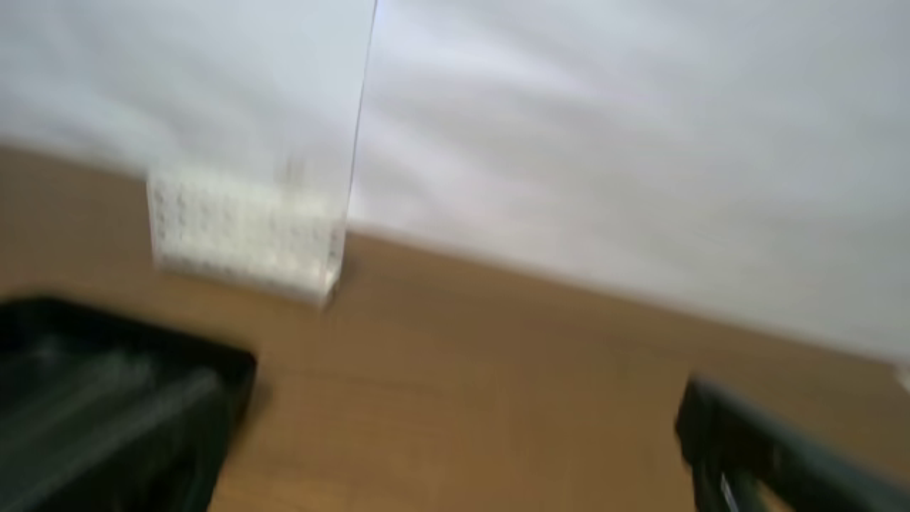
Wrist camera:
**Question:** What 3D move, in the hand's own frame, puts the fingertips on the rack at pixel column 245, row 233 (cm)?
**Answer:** left: 20.8 centimetres, down: 11.7 centimetres and forward: 33.3 centimetres

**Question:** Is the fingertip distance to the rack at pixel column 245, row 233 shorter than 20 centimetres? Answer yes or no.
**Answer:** no

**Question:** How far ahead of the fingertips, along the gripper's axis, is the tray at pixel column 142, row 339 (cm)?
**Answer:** 18.6 centimetres

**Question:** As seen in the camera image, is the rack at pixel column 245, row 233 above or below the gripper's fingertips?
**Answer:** above

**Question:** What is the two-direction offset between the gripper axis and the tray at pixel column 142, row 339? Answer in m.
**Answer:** left: 0.225 metres and down: 0.132 metres

